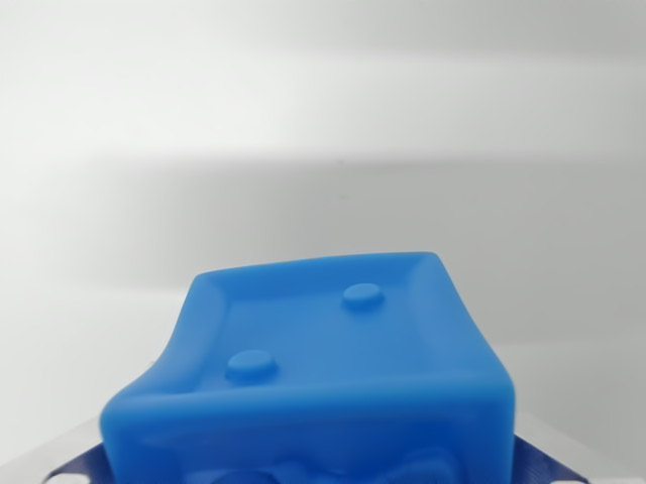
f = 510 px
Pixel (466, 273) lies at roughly 6.6 inches from the camera.
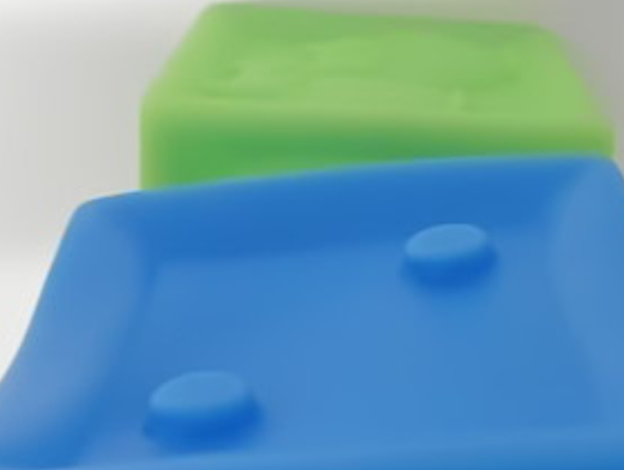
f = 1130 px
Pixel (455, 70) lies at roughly 6.0 inches from the camera.
